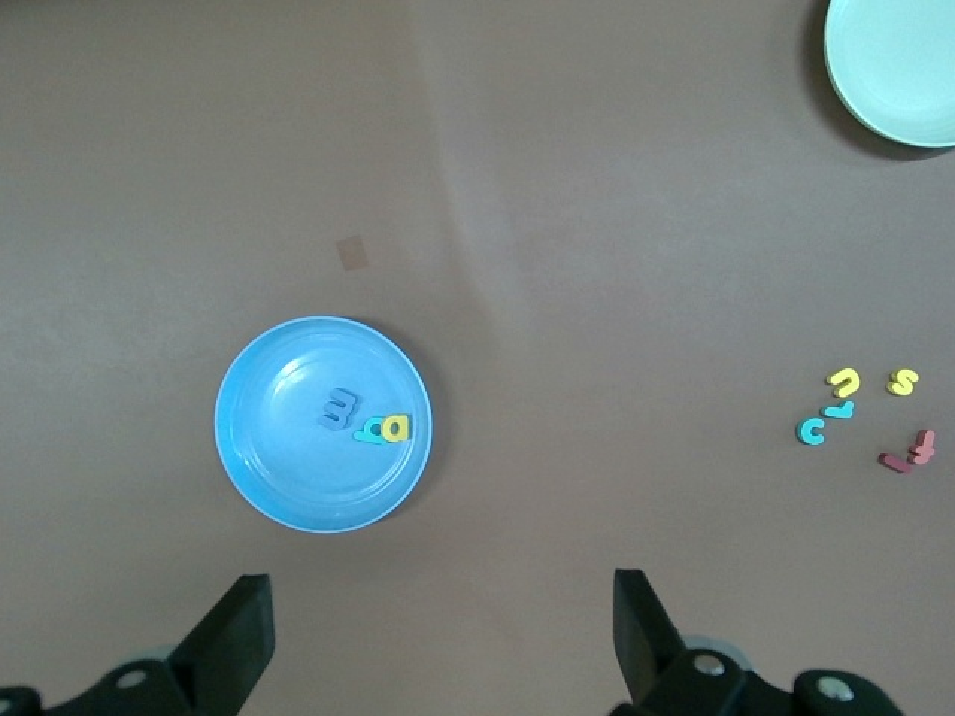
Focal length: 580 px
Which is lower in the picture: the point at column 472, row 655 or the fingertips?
the point at column 472, row 655
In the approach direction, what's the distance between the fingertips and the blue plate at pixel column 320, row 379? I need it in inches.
14.8
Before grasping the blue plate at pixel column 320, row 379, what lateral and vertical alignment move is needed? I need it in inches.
5.6 left, 0.6 up
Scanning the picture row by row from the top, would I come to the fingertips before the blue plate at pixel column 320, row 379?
no
